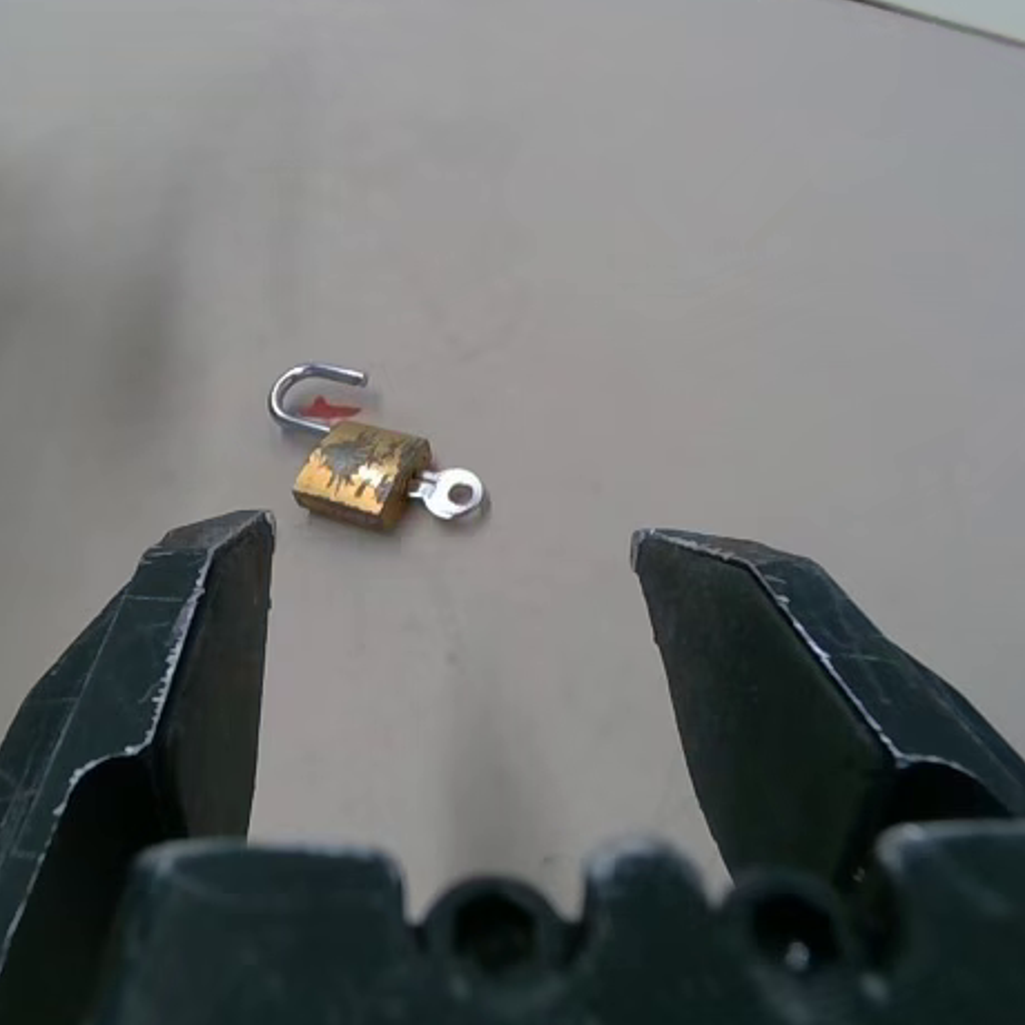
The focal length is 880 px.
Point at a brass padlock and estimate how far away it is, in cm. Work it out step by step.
Pixel: (364, 473)
Endpoints: (315, 511), (389, 431)
Size in the image = sqrt((389 - 315)^2 + (511 - 431)^2) = 109 px
Actual size ≈ 2.5 cm
Depth = focal length * actual size / size in the image = 880 * 2.5 / 109 = 20.2 cm
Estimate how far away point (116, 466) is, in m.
0.214
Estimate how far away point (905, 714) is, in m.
0.064
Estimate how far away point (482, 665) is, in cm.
16.2
